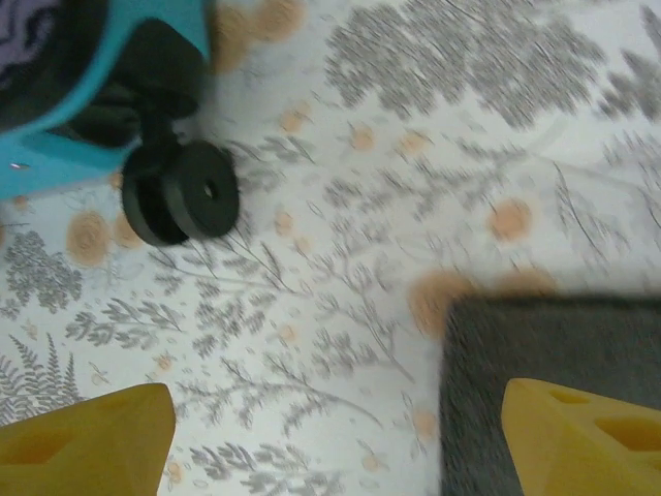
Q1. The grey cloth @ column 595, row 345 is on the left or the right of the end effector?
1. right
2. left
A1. 1

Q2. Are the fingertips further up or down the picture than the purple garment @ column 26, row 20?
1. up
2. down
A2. 2

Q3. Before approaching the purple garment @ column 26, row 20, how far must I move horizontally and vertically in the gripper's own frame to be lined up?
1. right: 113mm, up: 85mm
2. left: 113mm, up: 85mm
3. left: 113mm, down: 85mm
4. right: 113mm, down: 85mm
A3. 2

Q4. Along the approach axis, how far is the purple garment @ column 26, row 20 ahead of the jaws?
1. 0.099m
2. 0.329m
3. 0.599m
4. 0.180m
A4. 1

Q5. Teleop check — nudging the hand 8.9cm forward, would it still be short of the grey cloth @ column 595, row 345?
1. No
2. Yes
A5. 1

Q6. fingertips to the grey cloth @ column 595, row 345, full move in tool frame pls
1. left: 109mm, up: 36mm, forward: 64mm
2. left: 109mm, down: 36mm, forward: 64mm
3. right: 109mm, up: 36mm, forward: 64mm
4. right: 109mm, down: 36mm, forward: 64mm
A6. 4

